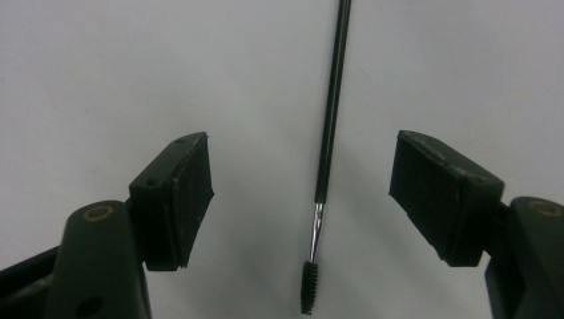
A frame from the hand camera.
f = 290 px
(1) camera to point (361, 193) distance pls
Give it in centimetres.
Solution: 14.6
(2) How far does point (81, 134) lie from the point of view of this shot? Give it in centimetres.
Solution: 15.1
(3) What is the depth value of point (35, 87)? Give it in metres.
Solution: 0.151
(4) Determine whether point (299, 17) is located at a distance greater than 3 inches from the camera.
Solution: yes
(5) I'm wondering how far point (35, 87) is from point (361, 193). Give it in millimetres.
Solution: 179
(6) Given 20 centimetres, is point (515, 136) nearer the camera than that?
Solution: yes
